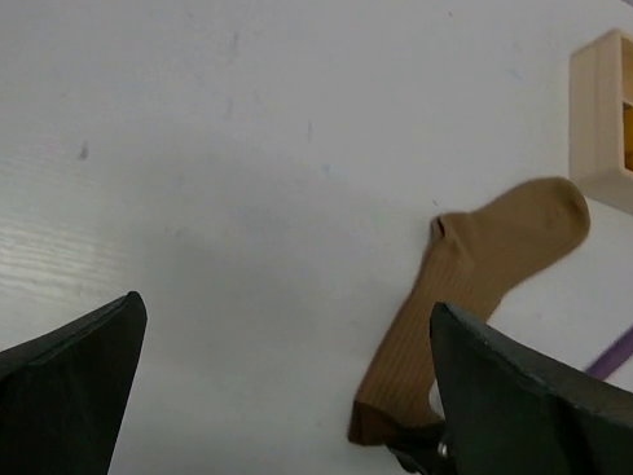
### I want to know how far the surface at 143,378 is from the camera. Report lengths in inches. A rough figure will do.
About 12 in.

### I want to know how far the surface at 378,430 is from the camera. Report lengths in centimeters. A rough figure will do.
About 37 cm.

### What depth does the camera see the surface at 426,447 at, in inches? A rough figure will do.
About 13 in.

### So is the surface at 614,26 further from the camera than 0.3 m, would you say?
Yes.

